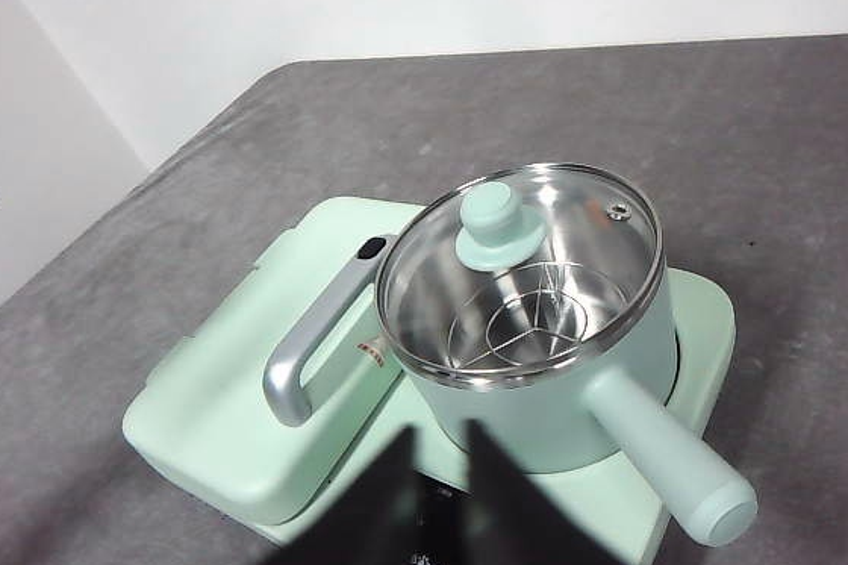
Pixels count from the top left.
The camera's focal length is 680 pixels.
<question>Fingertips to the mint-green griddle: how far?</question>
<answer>35.3 centimetres.</answer>
